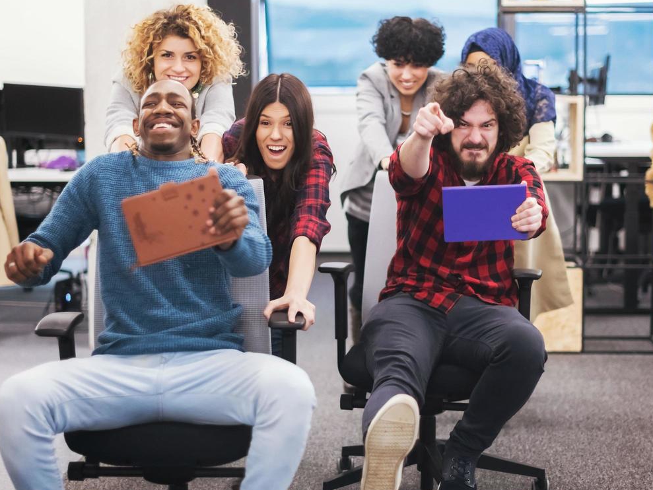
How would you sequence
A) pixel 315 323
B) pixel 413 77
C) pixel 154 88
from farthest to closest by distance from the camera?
pixel 315 323 > pixel 413 77 > pixel 154 88

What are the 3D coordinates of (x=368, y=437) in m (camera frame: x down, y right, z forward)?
(0.41, 0.09, 1.90)

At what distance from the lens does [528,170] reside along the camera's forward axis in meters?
2.38

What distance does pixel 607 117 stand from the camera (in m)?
6.51

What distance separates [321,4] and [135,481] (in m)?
5.12

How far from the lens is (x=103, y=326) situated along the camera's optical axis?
2.01 m

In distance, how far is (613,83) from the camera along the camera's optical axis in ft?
20.5

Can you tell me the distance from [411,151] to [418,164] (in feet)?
0.14

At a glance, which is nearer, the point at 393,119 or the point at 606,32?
the point at 393,119

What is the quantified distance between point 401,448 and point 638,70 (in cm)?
501

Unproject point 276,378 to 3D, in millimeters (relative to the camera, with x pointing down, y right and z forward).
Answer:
(260, -97, 1736)

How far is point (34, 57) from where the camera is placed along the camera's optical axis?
6.71 m

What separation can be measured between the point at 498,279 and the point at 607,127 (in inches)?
181

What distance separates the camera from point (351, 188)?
3.17 metres

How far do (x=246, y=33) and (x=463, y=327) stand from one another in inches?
99.8

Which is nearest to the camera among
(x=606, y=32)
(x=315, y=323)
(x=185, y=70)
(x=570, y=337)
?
(x=185, y=70)

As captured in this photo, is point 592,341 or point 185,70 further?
point 592,341

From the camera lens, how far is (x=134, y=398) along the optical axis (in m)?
1.73

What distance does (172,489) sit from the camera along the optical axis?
6.60 feet

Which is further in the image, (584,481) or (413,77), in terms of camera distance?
(413,77)

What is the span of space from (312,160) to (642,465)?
54.0 inches

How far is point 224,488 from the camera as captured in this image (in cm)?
256

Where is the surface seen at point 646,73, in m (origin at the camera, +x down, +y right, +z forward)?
(-1.19, 2.23, 6.14)
